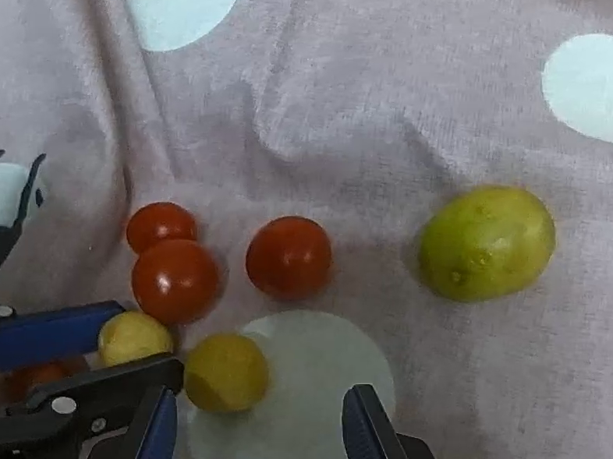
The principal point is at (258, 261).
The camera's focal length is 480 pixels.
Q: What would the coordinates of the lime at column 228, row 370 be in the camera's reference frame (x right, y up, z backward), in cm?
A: (-0.9, -3.0, -14.5)
